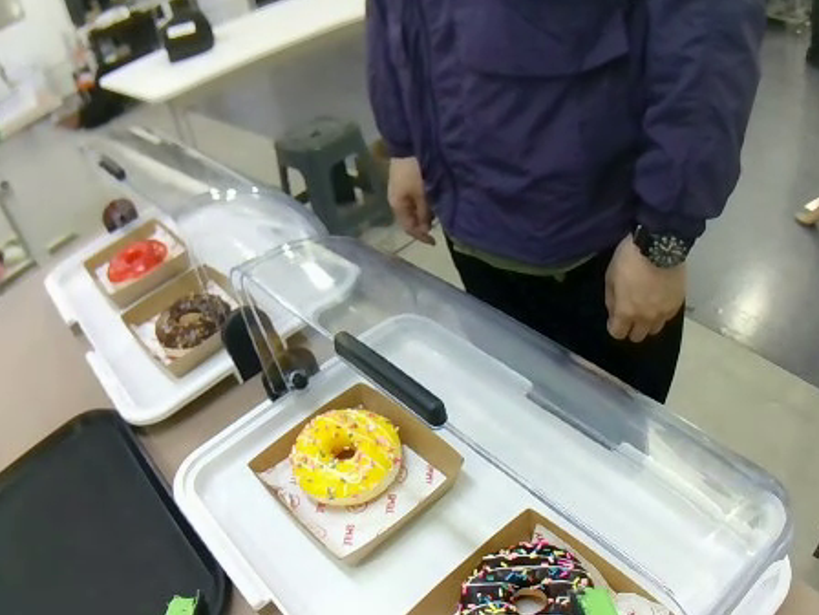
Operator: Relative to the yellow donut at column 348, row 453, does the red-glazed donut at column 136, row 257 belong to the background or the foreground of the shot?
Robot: the background
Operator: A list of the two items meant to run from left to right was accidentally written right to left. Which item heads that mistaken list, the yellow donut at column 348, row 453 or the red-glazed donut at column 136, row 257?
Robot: the yellow donut
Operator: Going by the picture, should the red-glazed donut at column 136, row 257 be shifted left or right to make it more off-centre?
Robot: left
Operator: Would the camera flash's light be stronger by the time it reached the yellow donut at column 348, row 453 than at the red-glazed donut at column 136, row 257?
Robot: yes
